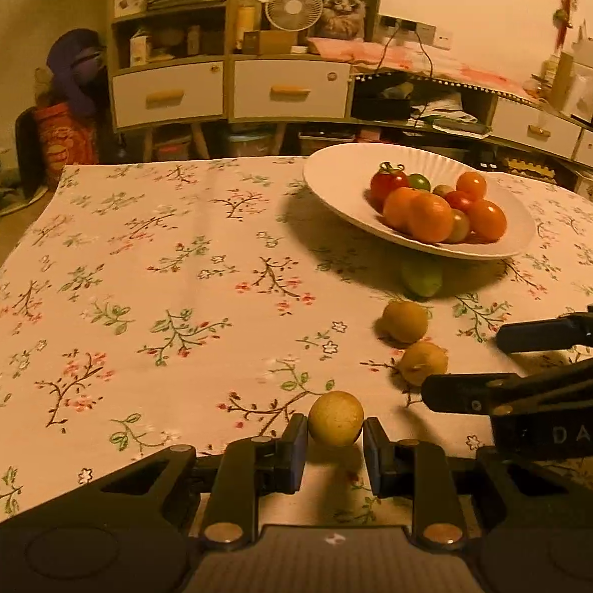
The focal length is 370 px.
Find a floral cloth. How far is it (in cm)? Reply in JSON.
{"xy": [185, 302], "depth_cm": 23.0}
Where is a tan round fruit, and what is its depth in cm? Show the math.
Position in the image: (405, 320)
Edge pixels: (381, 318), (427, 325)
Apparent size = sqrt((427 - 381)**2 + (325 - 318)**2) = 47 px
Physical size ~ 2.8 cm
Depth = focal length * physical size / apparent size = 370 * 2.8 / 47 = 22.0 cm
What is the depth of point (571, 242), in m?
0.347
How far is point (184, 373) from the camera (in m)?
0.193
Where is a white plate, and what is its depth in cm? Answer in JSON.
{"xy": [338, 174], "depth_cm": 31.8}
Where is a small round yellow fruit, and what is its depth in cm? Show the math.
Position in the image: (335, 415)
Edge pixels: (336, 391), (336, 446)
Apparent size = 446 - 391 = 55 px
Physical size ~ 2.3 cm
Depth = focal length * physical size / apparent size = 370 * 2.3 / 55 = 15.5 cm
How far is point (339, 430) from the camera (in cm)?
14.8
